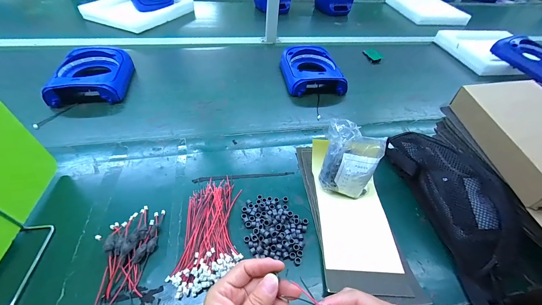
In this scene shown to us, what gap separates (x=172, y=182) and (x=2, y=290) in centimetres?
25.2

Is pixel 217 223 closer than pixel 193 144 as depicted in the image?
Yes

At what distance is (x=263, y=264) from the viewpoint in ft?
0.795

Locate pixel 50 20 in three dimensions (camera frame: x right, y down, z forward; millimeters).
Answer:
(-963, -574, 1022)

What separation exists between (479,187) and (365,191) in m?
0.170

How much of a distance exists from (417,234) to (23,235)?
631 millimetres

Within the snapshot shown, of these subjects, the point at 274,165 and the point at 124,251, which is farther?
the point at 274,165

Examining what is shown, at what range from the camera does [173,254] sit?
0.363 m

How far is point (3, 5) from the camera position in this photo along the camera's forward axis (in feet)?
3.197

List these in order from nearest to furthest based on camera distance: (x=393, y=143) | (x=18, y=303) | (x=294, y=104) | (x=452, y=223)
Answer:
(x=18, y=303) < (x=452, y=223) < (x=393, y=143) < (x=294, y=104)

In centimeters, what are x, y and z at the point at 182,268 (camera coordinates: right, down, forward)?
(-12.9, 16.8, 33.9)

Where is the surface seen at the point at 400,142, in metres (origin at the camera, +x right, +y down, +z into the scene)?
(0.267, -0.020, 0.484)

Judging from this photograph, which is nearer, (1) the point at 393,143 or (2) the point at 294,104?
(1) the point at 393,143

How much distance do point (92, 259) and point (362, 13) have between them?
1624 millimetres

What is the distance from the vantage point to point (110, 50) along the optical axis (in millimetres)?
668

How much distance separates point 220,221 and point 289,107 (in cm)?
36.7

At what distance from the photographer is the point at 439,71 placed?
0.829 m

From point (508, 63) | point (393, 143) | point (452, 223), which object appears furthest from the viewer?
point (508, 63)

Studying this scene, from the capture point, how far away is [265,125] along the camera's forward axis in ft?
1.901

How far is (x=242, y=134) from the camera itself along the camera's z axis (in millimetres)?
548

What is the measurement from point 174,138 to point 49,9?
41.06 inches

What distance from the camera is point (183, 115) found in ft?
1.950

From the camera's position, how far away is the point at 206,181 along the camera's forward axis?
444 mm
